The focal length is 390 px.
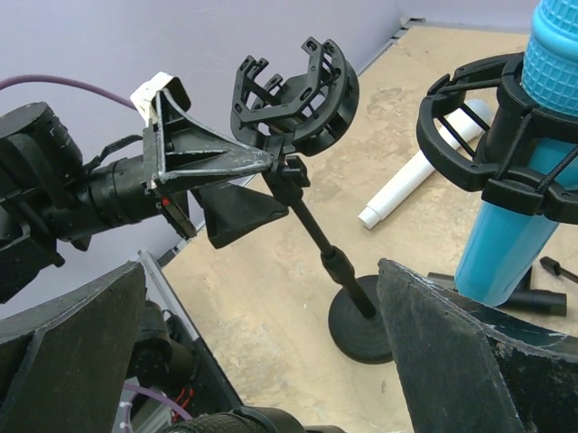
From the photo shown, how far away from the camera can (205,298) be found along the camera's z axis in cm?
62.8

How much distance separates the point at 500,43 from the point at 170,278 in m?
0.69

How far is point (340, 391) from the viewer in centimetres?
44.8

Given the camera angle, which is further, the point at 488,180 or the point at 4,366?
the point at 488,180

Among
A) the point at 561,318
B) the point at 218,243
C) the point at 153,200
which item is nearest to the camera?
the point at 153,200

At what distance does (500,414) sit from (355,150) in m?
0.62

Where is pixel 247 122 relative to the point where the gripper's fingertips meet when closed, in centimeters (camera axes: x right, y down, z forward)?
(-2.0, -10.0, 15.1)

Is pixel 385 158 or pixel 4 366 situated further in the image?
pixel 385 158

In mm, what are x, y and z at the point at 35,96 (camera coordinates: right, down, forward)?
(-370, -175, 545)

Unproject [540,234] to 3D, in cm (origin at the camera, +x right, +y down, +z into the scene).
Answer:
(11.5, 0.9, 18.7)

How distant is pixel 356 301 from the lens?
0.45m

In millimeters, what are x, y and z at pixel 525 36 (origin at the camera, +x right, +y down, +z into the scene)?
(378, -290, 656)

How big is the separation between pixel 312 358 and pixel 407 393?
38.9 centimetres

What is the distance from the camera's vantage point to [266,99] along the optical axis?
1.002ft

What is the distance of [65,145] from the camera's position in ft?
0.99

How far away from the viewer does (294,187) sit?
0.32 meters

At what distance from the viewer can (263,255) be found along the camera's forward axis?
626 mm

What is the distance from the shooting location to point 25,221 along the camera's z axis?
0.31 meters

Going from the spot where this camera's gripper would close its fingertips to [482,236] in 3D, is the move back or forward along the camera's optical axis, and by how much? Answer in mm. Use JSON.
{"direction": "forward", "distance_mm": 59}

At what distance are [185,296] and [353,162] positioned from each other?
35.9 cm

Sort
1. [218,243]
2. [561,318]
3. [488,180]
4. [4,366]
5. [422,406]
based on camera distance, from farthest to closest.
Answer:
[561,318]
[218,243]
[488,180]
[422,406]
[4,366]

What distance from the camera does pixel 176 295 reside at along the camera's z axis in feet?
2.17

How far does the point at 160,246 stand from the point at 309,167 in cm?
34.2

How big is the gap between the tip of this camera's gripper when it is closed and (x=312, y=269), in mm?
425

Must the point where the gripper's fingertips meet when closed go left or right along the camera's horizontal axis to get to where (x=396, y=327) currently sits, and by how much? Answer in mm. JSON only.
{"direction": "right", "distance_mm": 46}

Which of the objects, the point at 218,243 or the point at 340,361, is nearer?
the point at 218,243

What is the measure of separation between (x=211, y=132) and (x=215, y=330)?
0.36 meters
